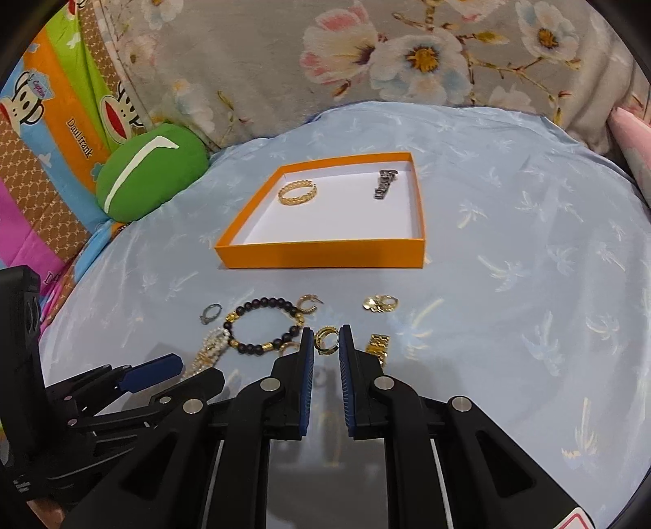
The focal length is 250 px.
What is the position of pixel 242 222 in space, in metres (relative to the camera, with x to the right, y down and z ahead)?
(-0.104, -0.063, 0.293)

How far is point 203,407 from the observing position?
0.212ft

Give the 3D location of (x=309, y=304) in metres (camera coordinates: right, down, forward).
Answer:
(-0.015, 0.026, 0.209)

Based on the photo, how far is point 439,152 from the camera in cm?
35.0

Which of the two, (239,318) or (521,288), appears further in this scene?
(239,318)

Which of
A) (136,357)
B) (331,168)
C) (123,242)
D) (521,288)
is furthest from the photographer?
(123,242)

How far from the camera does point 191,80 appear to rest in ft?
1.413

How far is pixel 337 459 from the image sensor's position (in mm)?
119

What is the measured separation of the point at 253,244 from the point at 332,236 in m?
0.084

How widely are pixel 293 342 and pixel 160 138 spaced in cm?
71.8

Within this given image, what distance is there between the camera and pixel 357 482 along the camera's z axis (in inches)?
4.18

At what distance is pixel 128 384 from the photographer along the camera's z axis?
12.8cm

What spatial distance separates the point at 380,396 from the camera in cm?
7.4

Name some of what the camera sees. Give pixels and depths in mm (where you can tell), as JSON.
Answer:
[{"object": "orange tray", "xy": [321, 254], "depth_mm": 221}, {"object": "gold hoop earring", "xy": [326, 338]}, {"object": "gold watch", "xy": [377, 346], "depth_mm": 166}]

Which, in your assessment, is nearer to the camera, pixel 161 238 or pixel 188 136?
pixel 161 238

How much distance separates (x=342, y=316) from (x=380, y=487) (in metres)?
0.127

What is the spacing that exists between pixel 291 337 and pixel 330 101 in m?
0.542

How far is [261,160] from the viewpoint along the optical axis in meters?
0.481
